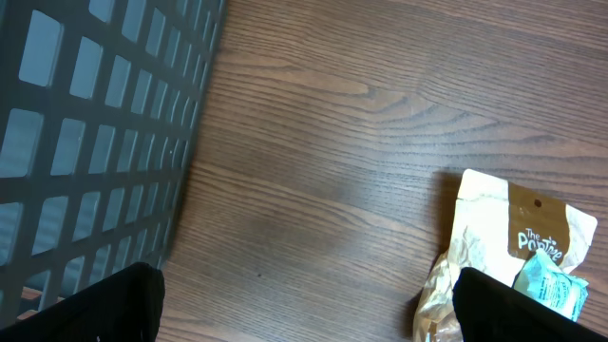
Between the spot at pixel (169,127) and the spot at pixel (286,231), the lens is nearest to the spot at pixel (169,127).
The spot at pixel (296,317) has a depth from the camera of 32.1 cm.
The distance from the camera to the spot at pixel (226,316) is 32.7 cm.
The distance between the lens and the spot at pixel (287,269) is 32.1 cm.
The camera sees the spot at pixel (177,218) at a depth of 32.1 cm.
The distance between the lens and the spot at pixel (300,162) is 31.8 cm.
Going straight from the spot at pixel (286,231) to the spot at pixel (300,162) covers 7.2 cm.
